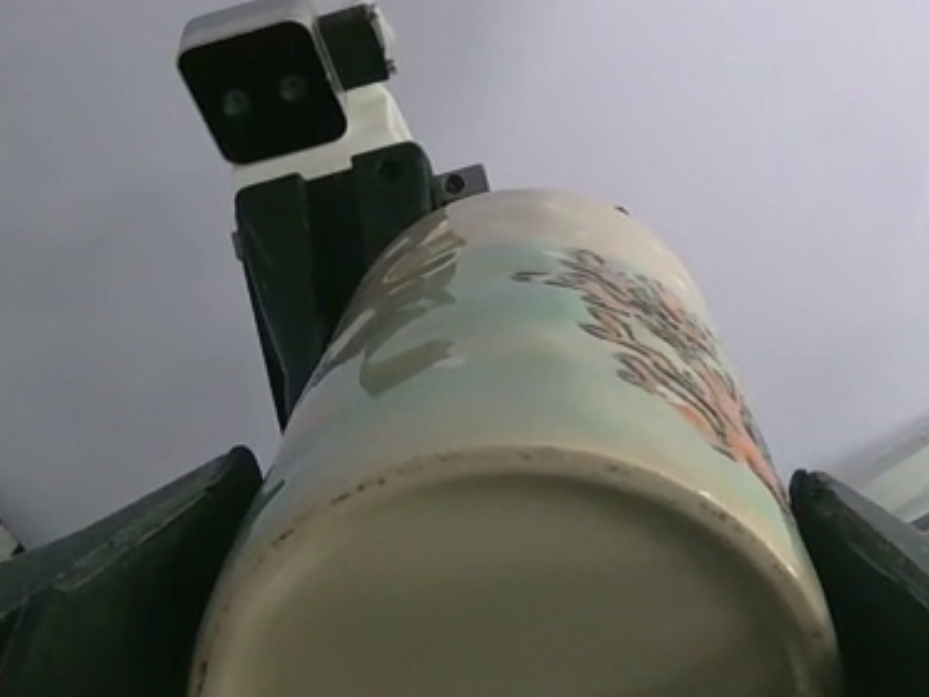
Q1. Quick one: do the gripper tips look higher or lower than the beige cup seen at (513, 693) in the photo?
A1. higher

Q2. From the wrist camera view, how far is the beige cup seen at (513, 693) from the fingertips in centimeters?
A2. about 4.7 centimeters

